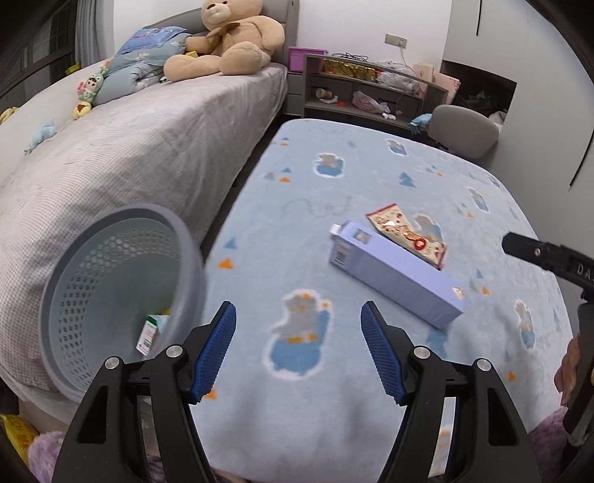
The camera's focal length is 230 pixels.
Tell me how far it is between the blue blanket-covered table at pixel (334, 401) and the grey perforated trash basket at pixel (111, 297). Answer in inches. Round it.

I'd say 15 in.

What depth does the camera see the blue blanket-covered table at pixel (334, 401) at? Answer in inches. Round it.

It's 6 in away.

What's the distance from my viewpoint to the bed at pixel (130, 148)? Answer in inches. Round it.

Estimated at 13 in.

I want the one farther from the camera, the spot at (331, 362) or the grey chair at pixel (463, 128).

The grey chair at pixel (463, 128) lies farther out.

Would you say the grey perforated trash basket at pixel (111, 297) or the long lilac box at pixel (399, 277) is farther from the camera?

The grey perforated trash basket sits farther back.

